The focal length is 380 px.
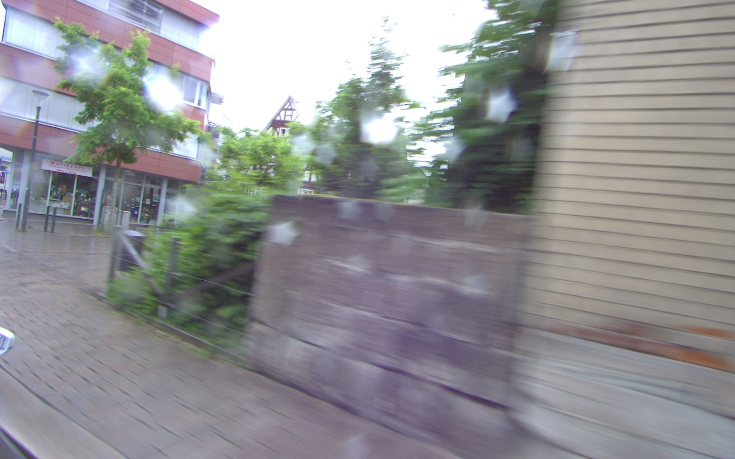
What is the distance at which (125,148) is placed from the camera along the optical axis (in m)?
15.2

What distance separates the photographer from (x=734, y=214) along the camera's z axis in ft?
6.43

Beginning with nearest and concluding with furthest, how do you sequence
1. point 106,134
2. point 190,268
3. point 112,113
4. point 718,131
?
point 718,131 < point 190,268 < point 112,113 < point 106,134

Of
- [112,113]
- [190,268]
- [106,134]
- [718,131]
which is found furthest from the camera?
[106,134]

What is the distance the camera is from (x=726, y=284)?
196cm

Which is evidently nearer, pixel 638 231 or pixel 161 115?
pixel 638 231

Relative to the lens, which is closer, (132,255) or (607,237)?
(607,237)

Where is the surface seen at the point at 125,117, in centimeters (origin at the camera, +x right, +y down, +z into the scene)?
(-890, -432, 1381)

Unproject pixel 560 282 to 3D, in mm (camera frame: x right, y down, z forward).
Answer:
(1155, 246, 2278)

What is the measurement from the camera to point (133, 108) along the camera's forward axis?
537 inches

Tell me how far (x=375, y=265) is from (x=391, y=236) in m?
0.26

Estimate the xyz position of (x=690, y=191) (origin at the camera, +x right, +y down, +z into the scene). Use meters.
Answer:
(1.74, -0.25, 2.04)

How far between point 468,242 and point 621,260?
0.89 meters

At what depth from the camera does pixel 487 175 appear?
129 inches

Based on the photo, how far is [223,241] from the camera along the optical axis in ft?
12.9

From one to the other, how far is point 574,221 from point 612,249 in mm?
255

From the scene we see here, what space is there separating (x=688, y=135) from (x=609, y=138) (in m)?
0.36

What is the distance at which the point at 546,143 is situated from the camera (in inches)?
110

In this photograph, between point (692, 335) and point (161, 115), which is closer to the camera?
point (692, 335)

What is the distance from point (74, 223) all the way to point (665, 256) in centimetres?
2439

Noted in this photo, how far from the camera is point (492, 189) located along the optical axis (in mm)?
3530

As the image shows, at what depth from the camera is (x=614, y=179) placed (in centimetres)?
220

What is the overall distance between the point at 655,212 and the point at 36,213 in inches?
963
